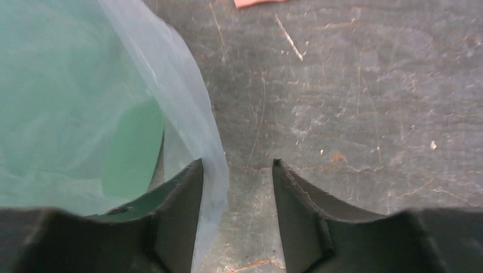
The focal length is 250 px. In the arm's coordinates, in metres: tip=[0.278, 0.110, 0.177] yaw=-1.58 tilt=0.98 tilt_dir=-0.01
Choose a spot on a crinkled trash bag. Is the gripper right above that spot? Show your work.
Crinkled trash bag: at (103, 89)
Where the gripper would land: (238, 163)
Error right in the picture ≈ -0.176 m
Error up in the picture ≈ 0.094 m
Picture right, in the arm's axes = (cos(yaw), sin(yaw)) = (cos(-1.58), sin(-1.58)) = (-0.009, -1.000)
Picture up, in the arm's axes = (-sin(yaw), cos(yaw)) = (1.000, -0.009)
Move = error right × picture right + error up × picture up = -0.176 × (-0.009, -1.000) + 0.094 × (1.000, -0.009) = (0.096, 0.175) m
Goal = tip + move = (0.278, 0.110) + (0.096, 0.175) = (0.374, 0.285) m
Distance to move = √(0.096² + 0.175²) = 0.200 m
Lined up (within 0.02 m)? 0.200 ≥ 0.02, so no
